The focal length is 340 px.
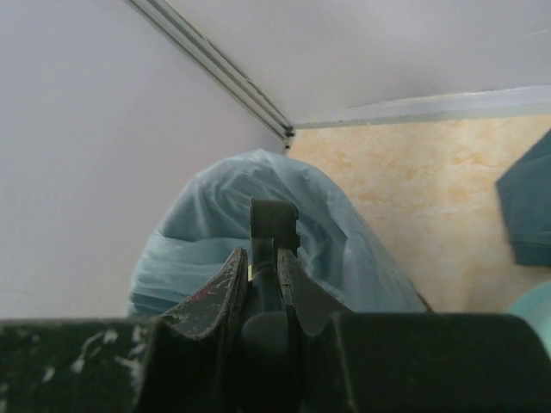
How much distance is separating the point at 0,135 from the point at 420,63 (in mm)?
554

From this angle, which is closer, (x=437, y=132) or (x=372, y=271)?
(x=372, y=271)

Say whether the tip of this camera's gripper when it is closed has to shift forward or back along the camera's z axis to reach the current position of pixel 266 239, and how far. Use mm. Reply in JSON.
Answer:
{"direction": "forward", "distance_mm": 26}

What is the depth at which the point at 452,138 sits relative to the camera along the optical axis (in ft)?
1.56

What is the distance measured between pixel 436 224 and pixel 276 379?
1.381 ft

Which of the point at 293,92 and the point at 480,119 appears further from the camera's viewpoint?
the point at 293,92

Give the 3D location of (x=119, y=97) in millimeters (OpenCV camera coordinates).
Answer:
(-236, -169, 505)

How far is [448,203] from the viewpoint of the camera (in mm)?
439

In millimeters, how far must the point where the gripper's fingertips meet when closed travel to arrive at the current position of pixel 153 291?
209

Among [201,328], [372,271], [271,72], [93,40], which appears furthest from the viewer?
[271,72]

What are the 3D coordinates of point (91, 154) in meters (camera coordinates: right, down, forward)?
(-0.267, -0.080, 0.487)

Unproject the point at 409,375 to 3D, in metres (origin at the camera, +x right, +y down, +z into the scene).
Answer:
(0.013, 0.016, 0.031)

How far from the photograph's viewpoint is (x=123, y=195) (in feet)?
1.73

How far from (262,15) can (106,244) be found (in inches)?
16.32

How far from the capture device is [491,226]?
39.7 centimetres

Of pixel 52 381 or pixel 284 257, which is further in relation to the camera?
pixel 284 257

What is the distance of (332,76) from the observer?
557 millimetres

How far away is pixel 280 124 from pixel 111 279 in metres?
0.45

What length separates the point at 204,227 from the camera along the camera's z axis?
32.7 cm

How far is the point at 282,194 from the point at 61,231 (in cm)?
36.8

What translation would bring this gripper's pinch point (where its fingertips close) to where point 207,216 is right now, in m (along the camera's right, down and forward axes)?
(-0.061, -0.013, 0.173)

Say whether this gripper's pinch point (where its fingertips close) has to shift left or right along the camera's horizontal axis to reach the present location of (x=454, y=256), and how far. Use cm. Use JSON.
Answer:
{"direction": "right", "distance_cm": 22.2}

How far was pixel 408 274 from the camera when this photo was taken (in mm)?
434

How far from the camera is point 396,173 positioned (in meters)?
0.51

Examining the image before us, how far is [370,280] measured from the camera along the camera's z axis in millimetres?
177

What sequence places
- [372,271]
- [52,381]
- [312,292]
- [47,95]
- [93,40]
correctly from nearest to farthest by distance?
[52,381] < [312,292] < [372,271] < [47,95] < [93,40]

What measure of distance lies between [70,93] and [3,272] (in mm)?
252
